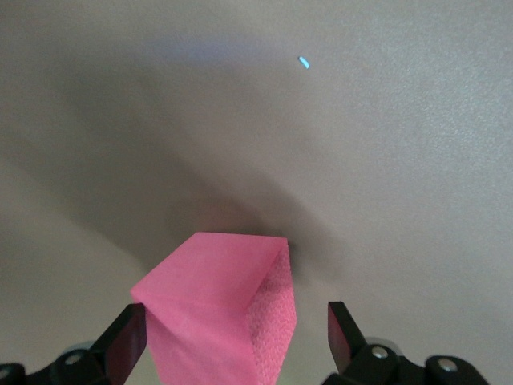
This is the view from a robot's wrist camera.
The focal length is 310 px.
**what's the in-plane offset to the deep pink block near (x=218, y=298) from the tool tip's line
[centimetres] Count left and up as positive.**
[0.6, 1.9]

